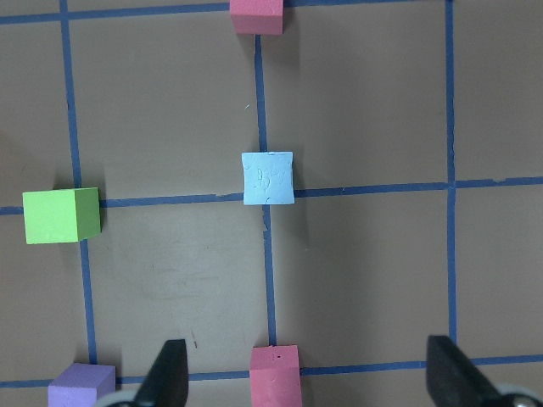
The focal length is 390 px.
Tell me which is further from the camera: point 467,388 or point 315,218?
point 315,218

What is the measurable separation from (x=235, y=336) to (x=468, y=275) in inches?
12.50

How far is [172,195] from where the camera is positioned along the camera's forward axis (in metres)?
0.510

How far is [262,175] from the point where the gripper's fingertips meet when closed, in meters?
0.304

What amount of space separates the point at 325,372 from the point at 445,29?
1.544ft

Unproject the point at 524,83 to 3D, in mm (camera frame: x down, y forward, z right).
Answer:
(-155, 499, 319)

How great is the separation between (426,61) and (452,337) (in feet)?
1.185

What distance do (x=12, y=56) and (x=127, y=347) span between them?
40.3 cm

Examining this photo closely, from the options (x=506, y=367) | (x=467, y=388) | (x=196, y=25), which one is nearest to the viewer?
(x=467, y=388)

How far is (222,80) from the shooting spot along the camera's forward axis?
0.500 m

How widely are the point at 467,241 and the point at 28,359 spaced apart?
0.603 m

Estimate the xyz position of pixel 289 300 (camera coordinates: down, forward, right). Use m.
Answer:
(0.126, 0.519, 0.021)

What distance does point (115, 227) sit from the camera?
512 millimetres

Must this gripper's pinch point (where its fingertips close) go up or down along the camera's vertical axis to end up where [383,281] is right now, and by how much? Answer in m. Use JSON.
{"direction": "down", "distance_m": 0.042}

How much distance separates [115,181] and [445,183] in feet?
1.397

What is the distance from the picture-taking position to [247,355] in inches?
20.65

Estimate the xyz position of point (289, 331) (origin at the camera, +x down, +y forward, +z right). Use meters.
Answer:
(0.168, 0.522, 0.021)

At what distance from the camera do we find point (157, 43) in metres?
0.496

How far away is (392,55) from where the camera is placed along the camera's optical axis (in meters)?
0.497

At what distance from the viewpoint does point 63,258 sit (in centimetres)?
51.5

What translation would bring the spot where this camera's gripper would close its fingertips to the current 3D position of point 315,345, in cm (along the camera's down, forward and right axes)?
(12.9, 36.3, 4.3)

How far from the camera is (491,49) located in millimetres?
496

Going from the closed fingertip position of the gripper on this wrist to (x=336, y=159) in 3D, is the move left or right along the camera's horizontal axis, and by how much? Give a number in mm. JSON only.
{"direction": "right", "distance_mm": 68}

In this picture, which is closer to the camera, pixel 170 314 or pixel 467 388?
pixel 467 388

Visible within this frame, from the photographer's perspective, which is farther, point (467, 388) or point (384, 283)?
point (384, 283)

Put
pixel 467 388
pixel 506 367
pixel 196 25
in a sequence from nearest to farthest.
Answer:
pixel 467 388
pixel 196 25
pixel 506 367

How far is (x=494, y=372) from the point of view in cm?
52.6
